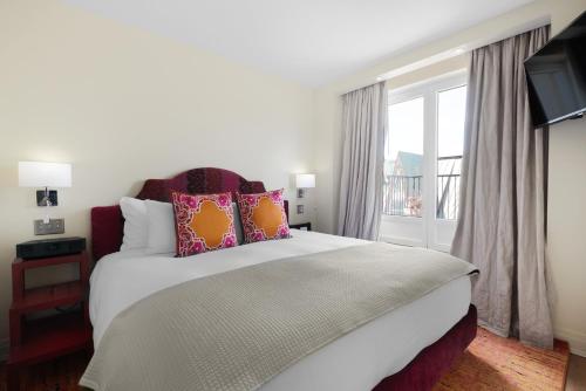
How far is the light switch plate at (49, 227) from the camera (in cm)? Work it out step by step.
Opposite edges: (33, 227), (65, 226)
Actual span ≈ 22.8 cm
Span in the image = √((65 - 33)² + (227 - 226)²) = 32 px
Focal length ≈ 280 px
Depth = focal length · actual span / span in the image = 280 · 22.8 / 32 = 199.5 cm
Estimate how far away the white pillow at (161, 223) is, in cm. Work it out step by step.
Opposite edges: (160, 201), (162, 253)
Actual span ≈ 37.5 cm
Span in the image = √((162 - 160)² + (253 - 201)²) = 52 px
Depth = focal length · actual span / span in the image = 280 · 37.5 / 52 = 201.9 cm
